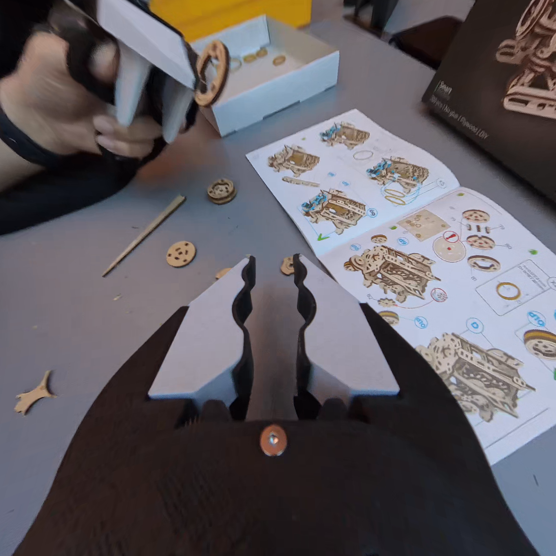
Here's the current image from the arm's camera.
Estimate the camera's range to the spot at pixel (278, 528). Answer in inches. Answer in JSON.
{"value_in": 1.5}

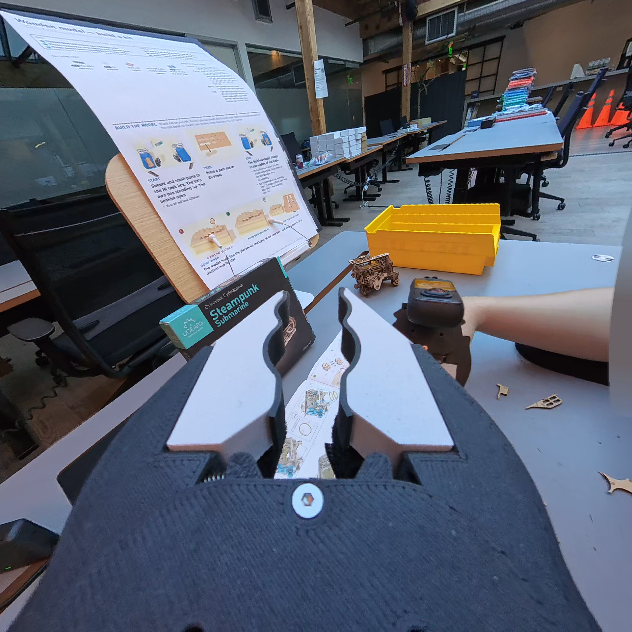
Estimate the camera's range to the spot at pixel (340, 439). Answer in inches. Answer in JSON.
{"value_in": 3.1}

